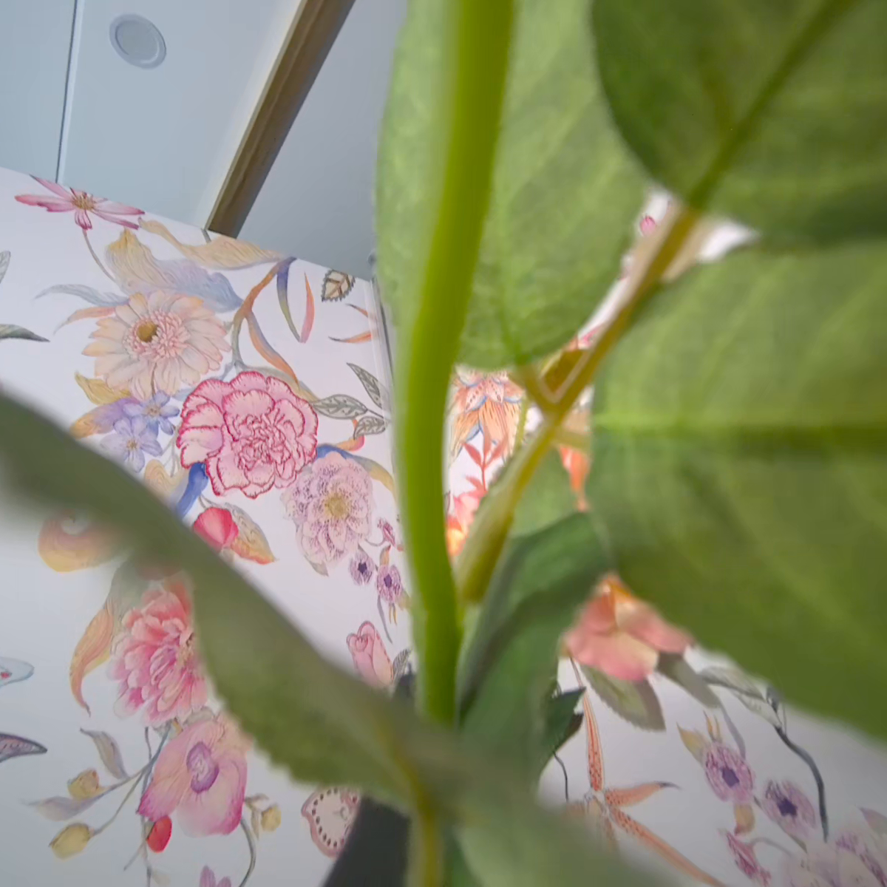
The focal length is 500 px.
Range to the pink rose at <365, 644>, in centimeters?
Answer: Estimated at 56.2 centimeters.
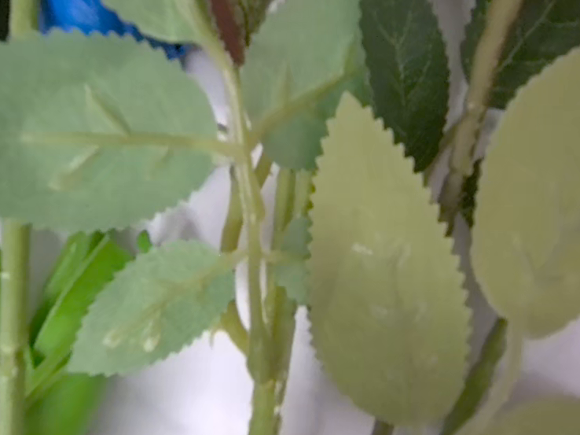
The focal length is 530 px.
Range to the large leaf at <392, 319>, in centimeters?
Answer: Estimated at 9.4 centimeters.
